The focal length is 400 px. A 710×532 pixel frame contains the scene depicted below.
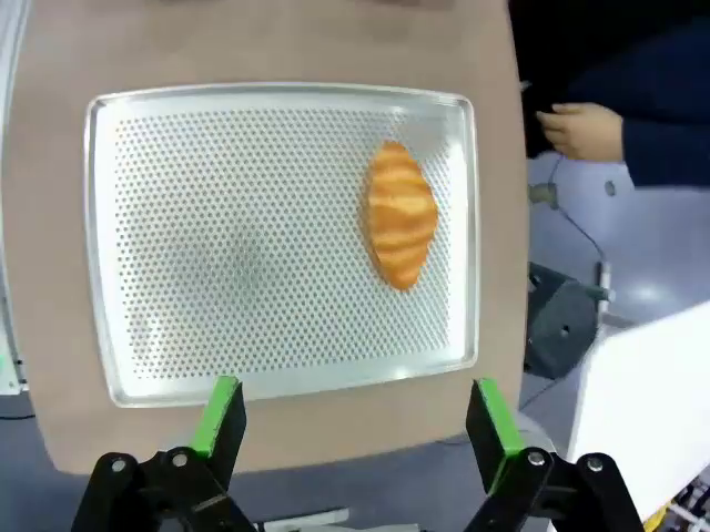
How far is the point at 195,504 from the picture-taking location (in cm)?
7.7

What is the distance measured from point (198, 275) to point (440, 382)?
0.965 feet

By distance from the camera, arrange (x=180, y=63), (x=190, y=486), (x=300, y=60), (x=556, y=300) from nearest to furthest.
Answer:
(x=190, y=486), (x=180, y=63), (x=300, y=60), (x=556, y=300)

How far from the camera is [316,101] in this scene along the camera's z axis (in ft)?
1.23

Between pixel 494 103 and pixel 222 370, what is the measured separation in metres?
0.43

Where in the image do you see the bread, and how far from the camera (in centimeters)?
(401, 213), 36.3 centimeters

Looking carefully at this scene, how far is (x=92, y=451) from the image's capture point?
1.144ft

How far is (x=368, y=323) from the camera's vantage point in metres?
0.42

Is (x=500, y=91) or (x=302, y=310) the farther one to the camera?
(x=500, y=91)

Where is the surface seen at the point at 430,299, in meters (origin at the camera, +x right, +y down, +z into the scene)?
(0.082, 0.029, 0.435)

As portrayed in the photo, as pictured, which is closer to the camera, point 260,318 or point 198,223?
point 198,223

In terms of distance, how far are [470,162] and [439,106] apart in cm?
7.1

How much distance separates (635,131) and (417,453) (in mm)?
1435

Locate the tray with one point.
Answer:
[223,223]

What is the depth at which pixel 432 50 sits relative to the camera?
1.324ft

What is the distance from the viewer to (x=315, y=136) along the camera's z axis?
37.9 centimetres

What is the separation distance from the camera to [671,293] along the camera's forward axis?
1904mm

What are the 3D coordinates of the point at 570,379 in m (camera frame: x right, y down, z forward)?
(1.036, 0.510, 1.700)

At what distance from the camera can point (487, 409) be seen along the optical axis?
0.11 m
